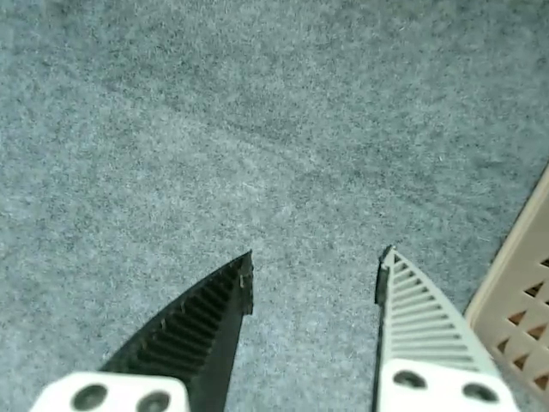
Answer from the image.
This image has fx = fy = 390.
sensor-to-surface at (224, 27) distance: 206 mm
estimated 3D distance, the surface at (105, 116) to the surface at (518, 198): 228 mm
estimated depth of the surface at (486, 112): 205 mm
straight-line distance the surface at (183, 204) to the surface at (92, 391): 148 mm
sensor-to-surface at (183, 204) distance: 217 mm
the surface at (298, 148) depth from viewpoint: 211 mm
